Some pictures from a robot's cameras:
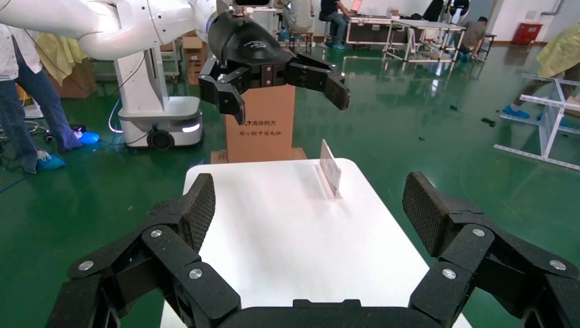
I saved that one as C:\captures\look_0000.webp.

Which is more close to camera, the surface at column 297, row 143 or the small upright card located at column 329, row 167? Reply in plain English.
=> Of the surface at column 297, row 143 and the small upright card located at column 329, row 167, the one in front from the camera's view is the small upright card located at column 329, row 167.
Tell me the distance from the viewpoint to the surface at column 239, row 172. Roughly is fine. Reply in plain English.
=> The surface at column 239, row 172 appears at a camera distance of 1.0 m.
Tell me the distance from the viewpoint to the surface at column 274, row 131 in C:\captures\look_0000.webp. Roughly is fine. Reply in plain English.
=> The picture puts the surface at column 274, row 131 in C:\captures\look_0000.webp at a depth of 1.7 m.
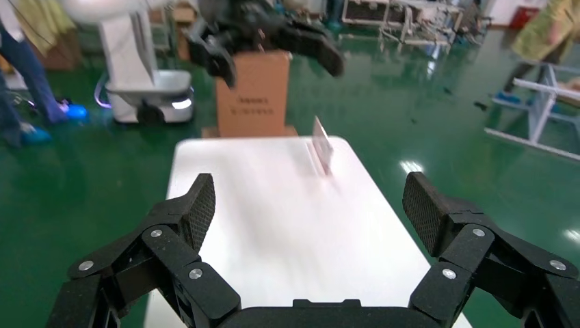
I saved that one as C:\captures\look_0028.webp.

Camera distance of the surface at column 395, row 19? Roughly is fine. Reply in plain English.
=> The surface at column 395, row 19 sits 5.3 m from the camera.
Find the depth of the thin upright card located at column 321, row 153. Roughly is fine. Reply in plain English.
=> The thin upright card located at column 321, row 153 sits 0.9 m from the camera.
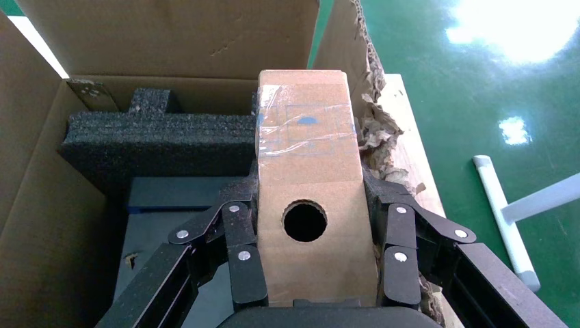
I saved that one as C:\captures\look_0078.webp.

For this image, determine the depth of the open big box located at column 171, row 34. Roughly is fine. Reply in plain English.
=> The camera is separated from the open big box located at column 171, row 34 by 0.3 m.
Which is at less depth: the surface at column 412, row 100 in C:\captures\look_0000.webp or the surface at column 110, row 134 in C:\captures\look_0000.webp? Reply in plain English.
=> Weighing the surface at column 412, row 100 in C:\captures\look_0000.webp against the surface at column 110, row 134 in C:\captures\look_0000.webp for camera distance, the nearer is the surface at column 110, row 134 in C:\captures\look_0000.webp.
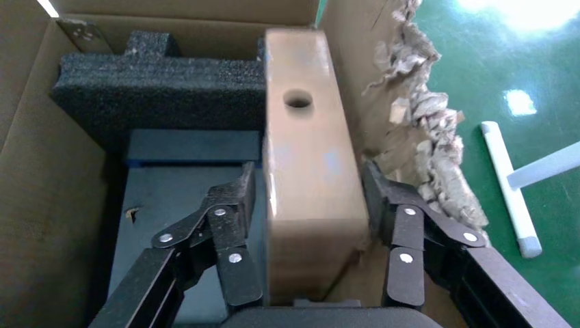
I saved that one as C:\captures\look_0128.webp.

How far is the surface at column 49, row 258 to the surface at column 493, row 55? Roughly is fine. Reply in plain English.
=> The Euclidean distance from the surface at column 49, row 258 to the surface at column 493, row 55 measures 1.8 m.
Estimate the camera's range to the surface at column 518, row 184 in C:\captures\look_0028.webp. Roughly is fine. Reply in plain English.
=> The camera sees the surface at column 518, row 184 in C:\captures\look_0028.webp at a depth of 2.1 m.
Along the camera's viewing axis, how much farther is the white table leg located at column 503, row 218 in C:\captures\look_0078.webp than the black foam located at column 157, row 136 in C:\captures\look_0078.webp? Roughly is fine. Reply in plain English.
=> The range offset of the white table leg located at column 503, row 218 in C:\captures\look_0078.webp beyond the black foam located at column 157, row 136 in C:\captures\look_0078.webp is 0.9 m.
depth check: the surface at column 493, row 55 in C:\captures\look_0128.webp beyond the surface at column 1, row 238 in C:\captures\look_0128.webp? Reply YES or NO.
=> YES
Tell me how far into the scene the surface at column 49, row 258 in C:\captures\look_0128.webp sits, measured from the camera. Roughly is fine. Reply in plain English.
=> The surface at column 49, row 258 in C:\captures\look_0128.webp has a depth from the camera of 0.3 m.
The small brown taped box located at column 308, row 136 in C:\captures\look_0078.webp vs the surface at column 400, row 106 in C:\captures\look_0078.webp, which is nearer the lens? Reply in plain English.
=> Depth-wise, of the small brown taped box located at column 308, row 136 in C:\captures\look_0078.webp and the surface at column 400, row 106 in C:\captures\look_0078.webp, the nearer is the small brown taped box located at column 308, row 136 in C:\captures\look_0078.webp.
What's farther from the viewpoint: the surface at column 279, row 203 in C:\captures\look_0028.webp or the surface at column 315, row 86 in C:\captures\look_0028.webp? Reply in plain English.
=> Of the surface at column 279, row 203 in C:\captures\look_0028.webp and the surface at column 315, row 86 in C:\captures\look_0028.webp, the camera is farther from the surface at column 315, row 86 in C:\captures\look_0028.webp.
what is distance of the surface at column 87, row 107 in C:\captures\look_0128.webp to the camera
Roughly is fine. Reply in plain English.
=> Seen from the camera, the surface at column 87, row 107 in C:\captures\look_0128.webp lies at a depth of 0.3 m.
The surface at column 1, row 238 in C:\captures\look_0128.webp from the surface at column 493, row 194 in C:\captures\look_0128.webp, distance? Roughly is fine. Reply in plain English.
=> The distance of the surface at column 1, row 238 in C:\captures\look_0128.webp from the surface at column 493, row 194 in C:\captures\look_0128.webp is about 1.5 m.
